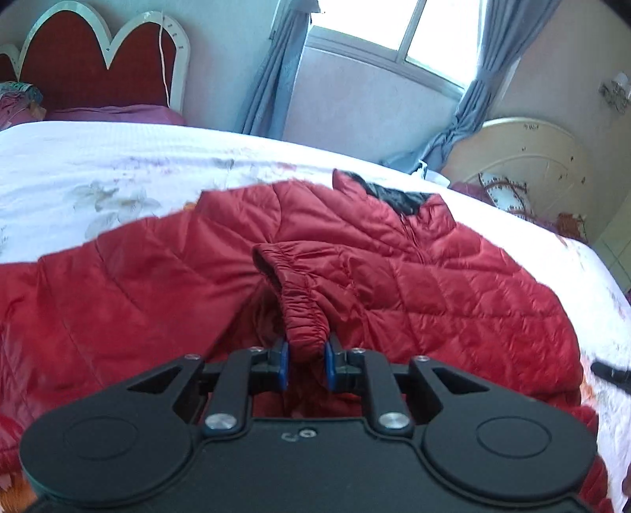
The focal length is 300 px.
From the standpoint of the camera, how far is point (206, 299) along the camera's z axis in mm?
168

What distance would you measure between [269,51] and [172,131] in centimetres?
75.6

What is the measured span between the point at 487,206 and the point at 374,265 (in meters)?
0.448

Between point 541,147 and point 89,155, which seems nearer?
point 89,155

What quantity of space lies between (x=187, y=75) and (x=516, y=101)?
1.558 meters

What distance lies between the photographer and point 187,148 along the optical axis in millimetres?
330

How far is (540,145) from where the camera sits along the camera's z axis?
43.93 inches

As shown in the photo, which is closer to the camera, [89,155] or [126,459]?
[126,459]

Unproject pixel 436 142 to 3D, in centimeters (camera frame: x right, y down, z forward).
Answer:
(58.8, -57.5, 116.9)

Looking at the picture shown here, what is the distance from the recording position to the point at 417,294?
22.3 centimetres

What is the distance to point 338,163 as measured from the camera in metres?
0.416

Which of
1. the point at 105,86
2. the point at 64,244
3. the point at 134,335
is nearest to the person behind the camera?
the point at 134,335

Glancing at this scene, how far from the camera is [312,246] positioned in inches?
8.25

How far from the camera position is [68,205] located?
0.675 feet

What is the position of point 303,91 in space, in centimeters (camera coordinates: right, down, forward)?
(-2.1, -74.1, 107.5)

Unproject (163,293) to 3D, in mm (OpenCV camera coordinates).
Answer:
(-88, 15, 162)

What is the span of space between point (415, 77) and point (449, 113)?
0.804 ft

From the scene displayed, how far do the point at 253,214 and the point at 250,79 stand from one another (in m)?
1.055

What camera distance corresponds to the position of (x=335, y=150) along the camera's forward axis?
1276 mm

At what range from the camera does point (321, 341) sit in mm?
131

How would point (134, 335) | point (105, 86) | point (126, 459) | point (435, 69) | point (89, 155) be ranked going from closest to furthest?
point (126, 459) → point (134, 335) → point (89, 155) → point (105, 86) → point (435, 69)

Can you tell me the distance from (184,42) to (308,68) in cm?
52.2

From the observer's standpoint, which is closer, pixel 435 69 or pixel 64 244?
pixel 64 244
